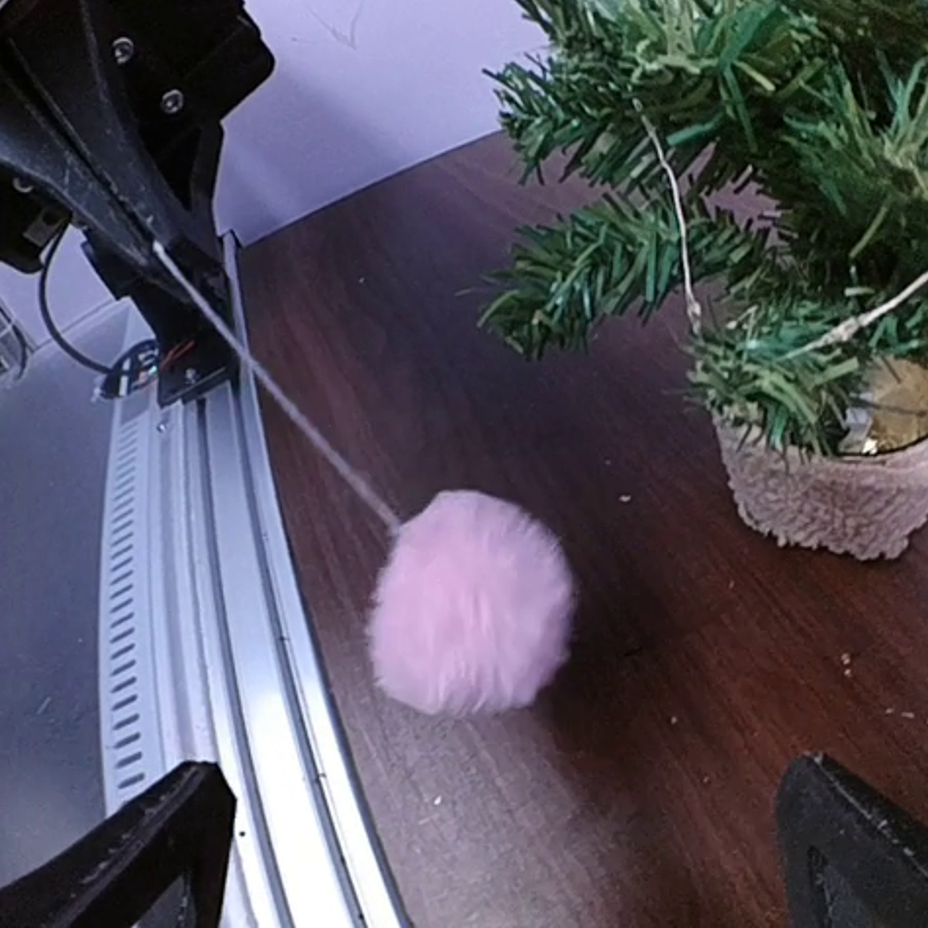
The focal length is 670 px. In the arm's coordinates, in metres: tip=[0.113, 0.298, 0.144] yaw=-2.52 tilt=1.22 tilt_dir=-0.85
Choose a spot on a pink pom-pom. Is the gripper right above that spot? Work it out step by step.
Pink pom-pom: at (474, 590)
Where the gripper would land: (614, 900)
Error right in the picture ≈ -0.012 m
Error up in the picture ≈ 0.058 m
Picture right, in the arm's axes = (cos(yaw), sin(yaw)) = (cos(-2.52), sin(-2.52)) = (-0.813, -0.582)
Picture up, in the arm's axes = (-sin(yaw), cos(yaw)) = (0.582, -0.813)
Move = error right × picture right + error up × picture up = -0.012 × (-0.813, -0.582) + 0.058 × (0.582, -0.813) = (0.044, -0.040) m
Target = tip + move = (0.113, 0.298) + (0.044, -0.040) = (0.157, 0.258) m
Distance to move = √(0.044² + (-0.040)²) = 0.059 m
Lined up (within 0.02 m)? 0.059 ≥ 0.02, so no
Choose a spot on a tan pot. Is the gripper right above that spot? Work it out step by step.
Tan pot: at (858, 508)
Where the gripper would land: (614, 900)
Error right in the picture ≈ 0.105 m
Error up in the picture ≈ 0.107 m
Picture right, in the arm's axes = (cos(yaw), sin(yaw)) = (cos(-2.52), sin(-2.52)) = (-0.813, -0.582)
Picture up, in the arm's axes = (-sin(yaw), cos(yaw)) = (0.582, -0.813)
Move = error right × picture right + error up × picture up = 0.105 × (-0.813, -0.582) + 0.107 × (0.582, -0.813) = (-0.023, -0.148) m
Target = tip + move = (0.113, 0.298) + (-0.023, -0.148) = (0.090, 0.150) m
Distance to move = √((-0.023)² + (-0.148)²) = 0.150 m
Lined up (within 0.02 m)? 0.150 ≥ 0.02, so no
